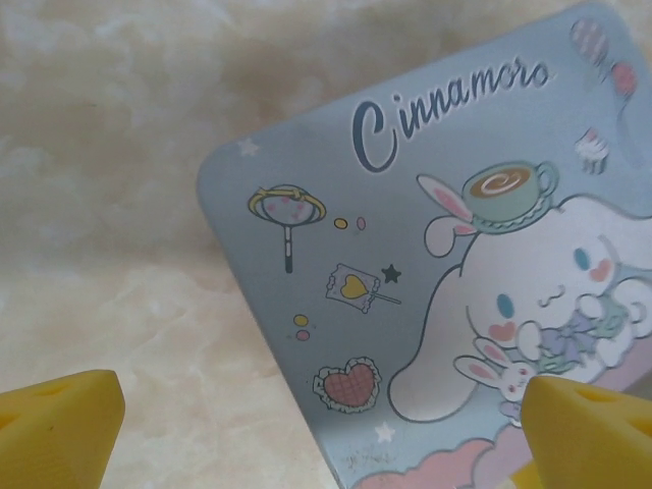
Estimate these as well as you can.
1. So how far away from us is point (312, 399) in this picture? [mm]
Approximately 117 mm.
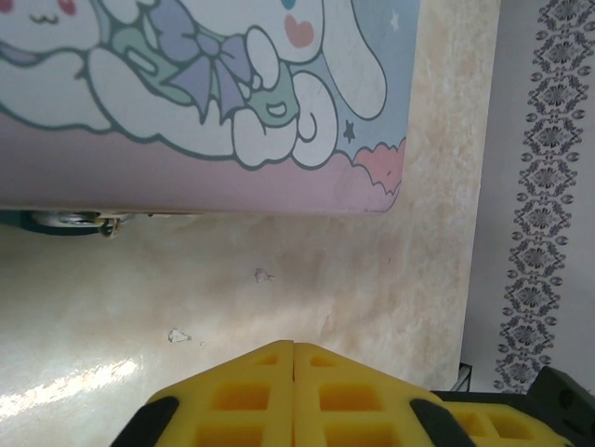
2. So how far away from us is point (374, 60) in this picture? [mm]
Approximately 103 mm.
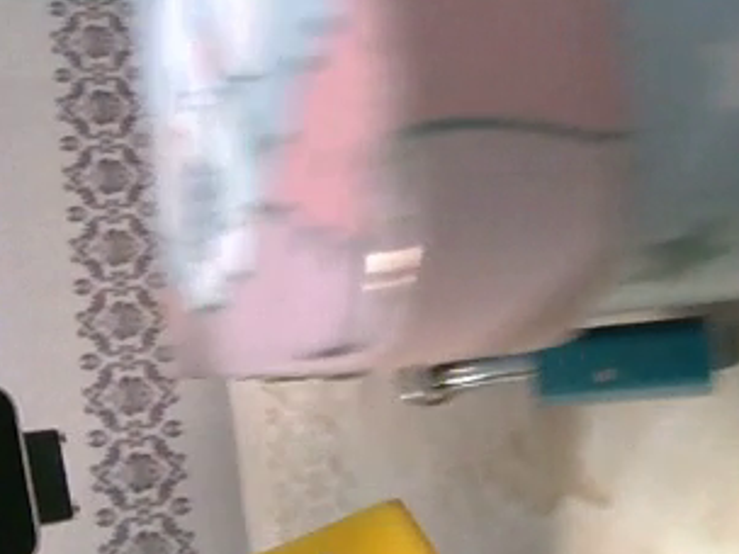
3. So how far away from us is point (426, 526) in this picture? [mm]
Approximately 291 mm.
